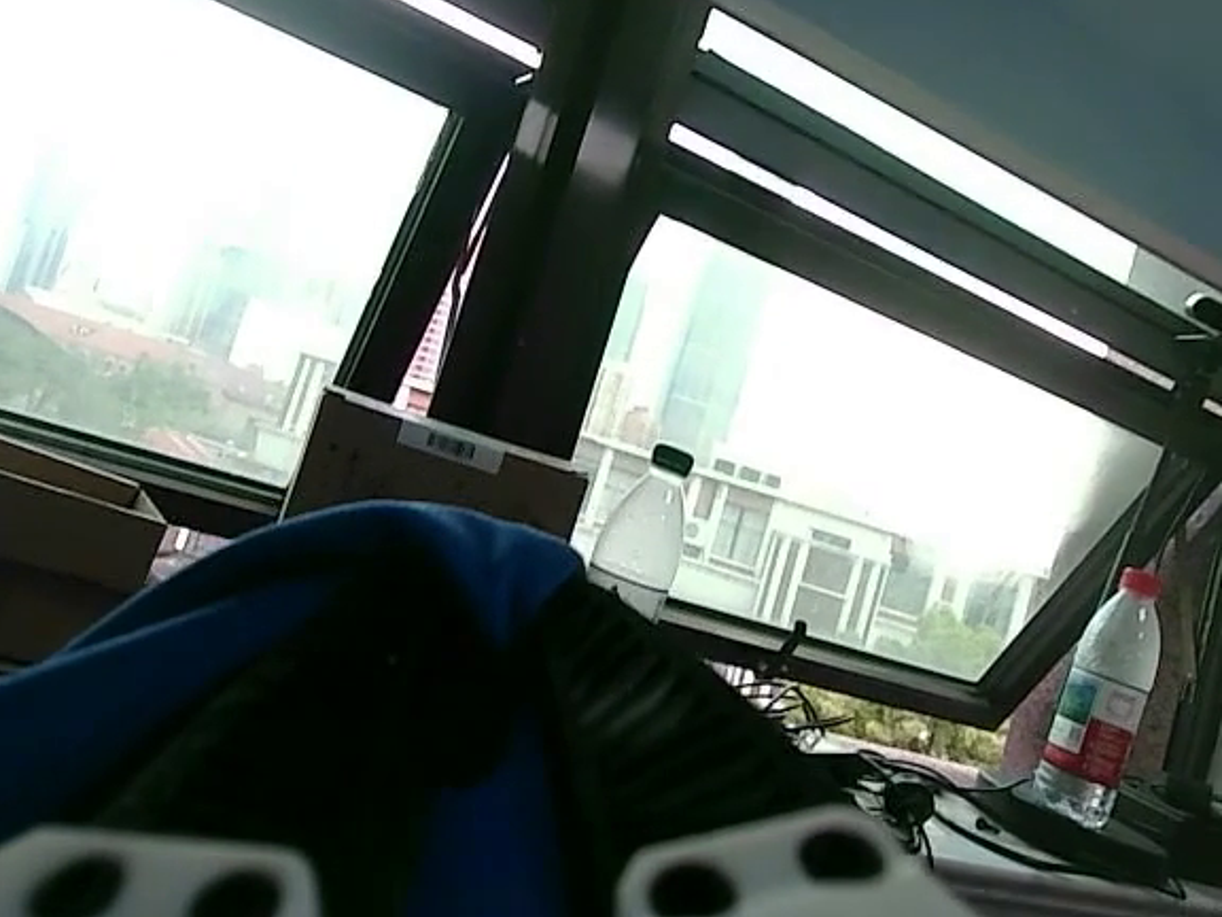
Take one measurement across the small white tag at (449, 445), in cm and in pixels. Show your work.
Real size ≈ 6.4 cm
Opposite edges: (400, 429), (498, 462)
Apparent size = sqrt((498 - 400)^2 + (462 - 429)^2) = 103 px
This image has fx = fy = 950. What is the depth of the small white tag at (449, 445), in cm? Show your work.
Depth = focal length * real size / apparent size = 950 * 6.4 / 103 = 59.0 cm
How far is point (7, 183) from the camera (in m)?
0.752
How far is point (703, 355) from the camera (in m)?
0.933
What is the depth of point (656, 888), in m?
0.075
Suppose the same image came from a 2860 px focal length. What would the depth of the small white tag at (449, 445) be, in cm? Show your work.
Depth = focal length * real size / apparent size = 2860 * 6.4 / 103 = 177.7 cm
